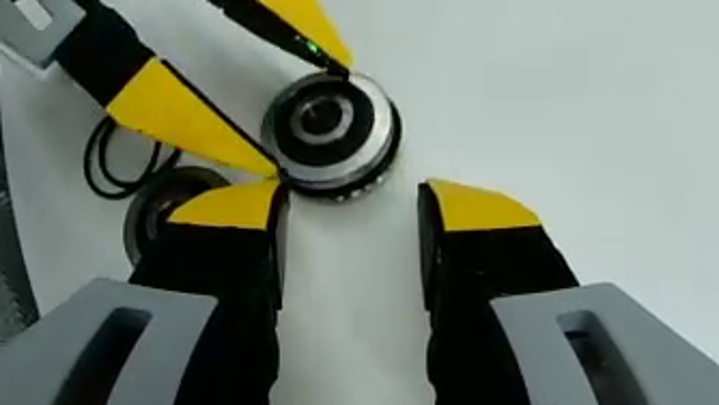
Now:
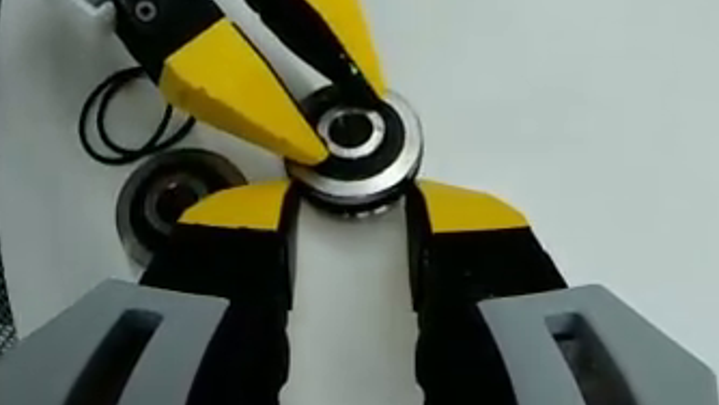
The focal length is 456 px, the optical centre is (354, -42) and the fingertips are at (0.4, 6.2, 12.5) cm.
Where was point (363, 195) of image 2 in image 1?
[344, 176]
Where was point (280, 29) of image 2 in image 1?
[245, 19]
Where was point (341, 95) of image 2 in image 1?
[307, 86]
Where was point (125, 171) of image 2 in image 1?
[128, 201]
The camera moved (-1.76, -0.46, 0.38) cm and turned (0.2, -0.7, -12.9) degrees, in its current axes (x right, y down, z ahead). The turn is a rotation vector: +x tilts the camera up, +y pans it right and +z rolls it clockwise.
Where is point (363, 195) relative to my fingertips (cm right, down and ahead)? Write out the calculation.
In image 1: (344, 176)
Lens distortion: too large to triangulate
Depth ≈ 11.1 cm
Right of the camera ≈ 0.3 cm
Down from the camera ≈ 6.4 cm
From the fingertips = (right, down, depth) − fingertips = (0.3, 6.4, 11.1) − (0.4, 6.2, 12.5) = (-0.1, 0.2, -1.4) cm
Between the fingers? yes
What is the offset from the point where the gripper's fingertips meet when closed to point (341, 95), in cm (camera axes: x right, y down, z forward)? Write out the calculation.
In image 1: (307, 86)
Lens distortion: small
Without the rotation = (307, 86) rotated by (-0.2, 0.7, 12.9) degrees = (285, 74)
Shift in x = 285 − 341 = -56 px
Pixels from centre = 285 − 354 = -69 px
Depth = (focal length × move right − pixels from centre × move ahead) / shift = (456 × (-1.76) − (-69) × 0.38) / (-56) = (-802.56 − (-26.22)) / (-56) = -776.34 / (-56) = 13.9 cm
Right of the camera = (x − centre x) × depth / focal length = (341 − 354) × 13.9 / 456 = -0.4 cm
Down from the camera = (y − centre y) × depth / focal length = (95 − (-42)) × 13.9 / 456 = 4.2 cm
From the fingertips = (right, down, depth) − fingertips = (-0.4, 4.2, 13.9) − (0.4, 6.2, 12.5) = (-0.8, -2.0, 1.4) cm
Between the fingers? no
